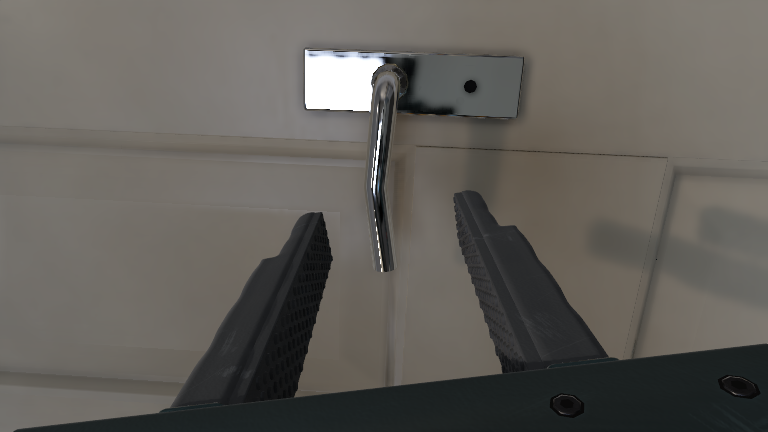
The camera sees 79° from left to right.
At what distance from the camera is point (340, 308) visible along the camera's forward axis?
381mm

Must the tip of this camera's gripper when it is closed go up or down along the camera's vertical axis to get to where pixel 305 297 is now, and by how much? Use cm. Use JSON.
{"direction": "down", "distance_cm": 2.2}

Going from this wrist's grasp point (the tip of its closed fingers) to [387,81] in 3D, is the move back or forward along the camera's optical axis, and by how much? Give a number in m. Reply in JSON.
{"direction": "forward", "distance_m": 0.057}

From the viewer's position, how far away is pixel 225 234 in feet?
1.203

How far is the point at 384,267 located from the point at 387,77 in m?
0.117

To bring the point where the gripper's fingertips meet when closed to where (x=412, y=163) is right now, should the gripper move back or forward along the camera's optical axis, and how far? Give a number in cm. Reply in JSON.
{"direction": "forward", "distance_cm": 13.1}

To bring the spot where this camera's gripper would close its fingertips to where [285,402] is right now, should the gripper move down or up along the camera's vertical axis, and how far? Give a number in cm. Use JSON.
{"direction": "down", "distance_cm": 2.6}

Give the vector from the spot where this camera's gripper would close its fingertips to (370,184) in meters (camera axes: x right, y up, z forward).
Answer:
(-0.011, 0.024, 0.070)

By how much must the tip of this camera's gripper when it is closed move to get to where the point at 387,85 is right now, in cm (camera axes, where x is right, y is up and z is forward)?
(-0.1, 7.9, 5.6)

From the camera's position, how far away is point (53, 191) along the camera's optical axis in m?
0.364

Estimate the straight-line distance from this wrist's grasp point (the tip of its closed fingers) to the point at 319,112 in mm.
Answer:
154

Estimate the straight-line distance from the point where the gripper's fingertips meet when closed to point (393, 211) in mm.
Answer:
154

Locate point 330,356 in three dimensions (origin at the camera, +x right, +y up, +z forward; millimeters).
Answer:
(-46, -120, 395)

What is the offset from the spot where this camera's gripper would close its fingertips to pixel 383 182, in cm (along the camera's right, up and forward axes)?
(-0.4, 2.5, 7.0)

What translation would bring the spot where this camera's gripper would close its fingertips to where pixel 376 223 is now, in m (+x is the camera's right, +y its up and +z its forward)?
(-0.008, 0.000, 0.079)

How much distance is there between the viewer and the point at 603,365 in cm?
7.4

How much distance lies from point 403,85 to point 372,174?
75 mm

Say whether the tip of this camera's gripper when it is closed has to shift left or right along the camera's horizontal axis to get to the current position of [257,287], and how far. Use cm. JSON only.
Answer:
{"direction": "left", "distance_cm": 4.2}

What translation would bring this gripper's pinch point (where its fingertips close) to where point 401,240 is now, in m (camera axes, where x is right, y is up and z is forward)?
(0.010, -0.014, 0.152)
